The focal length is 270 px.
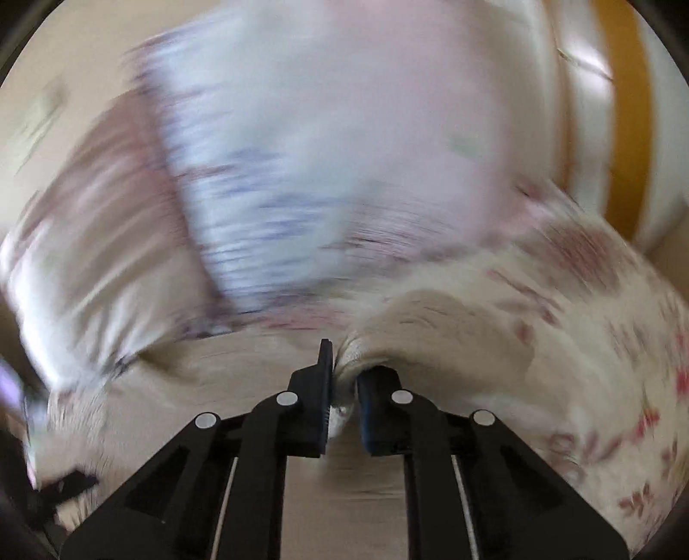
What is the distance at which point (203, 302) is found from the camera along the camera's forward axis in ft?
0.92

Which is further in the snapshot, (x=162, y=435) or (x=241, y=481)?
(x=162, y=435)

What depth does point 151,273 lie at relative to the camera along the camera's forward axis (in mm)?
242

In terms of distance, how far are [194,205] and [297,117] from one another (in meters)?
0.15

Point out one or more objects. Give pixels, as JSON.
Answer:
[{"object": "sleeve", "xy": [435, 340]}]

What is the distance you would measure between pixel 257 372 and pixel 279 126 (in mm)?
231

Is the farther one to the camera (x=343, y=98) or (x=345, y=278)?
(x=345, y=278)

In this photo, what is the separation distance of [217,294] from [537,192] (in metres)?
0.52

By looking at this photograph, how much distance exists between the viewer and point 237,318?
29.3 cm

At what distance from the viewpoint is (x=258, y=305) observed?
0.962 feet

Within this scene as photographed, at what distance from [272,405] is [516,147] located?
0.43 metres

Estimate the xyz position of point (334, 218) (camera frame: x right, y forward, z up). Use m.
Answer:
(-0.010, 0.252, 0.061)

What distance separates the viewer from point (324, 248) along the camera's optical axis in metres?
0.27

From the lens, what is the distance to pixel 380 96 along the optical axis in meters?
0.20

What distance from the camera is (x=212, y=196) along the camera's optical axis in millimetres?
240

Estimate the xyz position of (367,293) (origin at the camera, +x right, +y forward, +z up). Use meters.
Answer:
(0.025, 0.290, -0.013)

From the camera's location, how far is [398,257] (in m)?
0.30

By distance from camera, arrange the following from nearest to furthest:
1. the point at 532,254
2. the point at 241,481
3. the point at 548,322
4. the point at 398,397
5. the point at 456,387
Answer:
the point at 241,481
the point at 398,397
the point at 456,387
the point at 548,322
the point at 532,254
